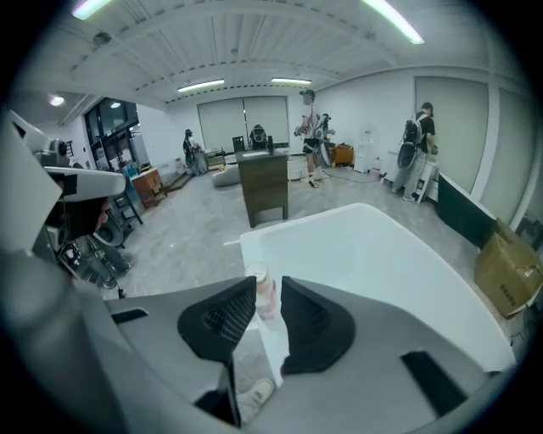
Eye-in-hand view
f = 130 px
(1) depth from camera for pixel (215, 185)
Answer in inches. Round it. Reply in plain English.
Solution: The z-distance from the camera to pixel (215, 185) is 108 in.
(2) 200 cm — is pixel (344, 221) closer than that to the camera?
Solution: Yes
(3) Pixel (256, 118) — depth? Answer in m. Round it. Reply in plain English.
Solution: The distance from the camera to pixel (256, 118) is 4.39 m.
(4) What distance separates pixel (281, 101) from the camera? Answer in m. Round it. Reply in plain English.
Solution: Measured from the camera, pixel (281, 101) is 4.19 m away.
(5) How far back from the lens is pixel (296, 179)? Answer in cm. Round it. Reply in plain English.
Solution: Looking through the camera, pixel (296, 179) is about 271 cm away.
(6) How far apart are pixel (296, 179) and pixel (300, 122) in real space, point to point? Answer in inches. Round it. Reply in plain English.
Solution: A straight line from pixel (296, 179) to pixel (300, 122) would be 147 in long.
